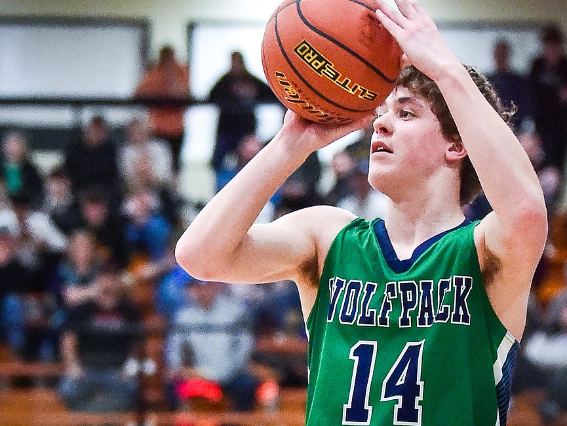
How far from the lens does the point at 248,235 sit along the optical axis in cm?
460

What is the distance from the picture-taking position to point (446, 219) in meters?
4.65

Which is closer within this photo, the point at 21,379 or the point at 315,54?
the point at 315,54

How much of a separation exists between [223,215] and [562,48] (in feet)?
41.9

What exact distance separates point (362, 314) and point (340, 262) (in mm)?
268

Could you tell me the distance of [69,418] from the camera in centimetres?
1205

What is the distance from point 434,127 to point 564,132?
7.90m

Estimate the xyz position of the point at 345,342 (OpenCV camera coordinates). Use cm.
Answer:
(14, 30, 443)

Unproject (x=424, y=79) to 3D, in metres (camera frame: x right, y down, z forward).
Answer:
(0.34, -0.32, 4.64)

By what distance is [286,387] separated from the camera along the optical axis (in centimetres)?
1220

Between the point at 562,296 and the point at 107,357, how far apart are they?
2.99m

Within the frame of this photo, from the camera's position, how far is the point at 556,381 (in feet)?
38.7

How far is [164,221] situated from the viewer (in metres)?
13.7

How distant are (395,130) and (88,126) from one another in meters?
8.89

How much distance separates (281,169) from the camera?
14.7ft

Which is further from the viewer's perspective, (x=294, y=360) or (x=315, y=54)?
(x=294, y=360)

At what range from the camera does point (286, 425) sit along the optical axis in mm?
12087

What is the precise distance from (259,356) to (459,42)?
10.4 m

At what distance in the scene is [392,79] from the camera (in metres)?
4.54

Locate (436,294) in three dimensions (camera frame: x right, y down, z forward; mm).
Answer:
(353, 187, 4375)
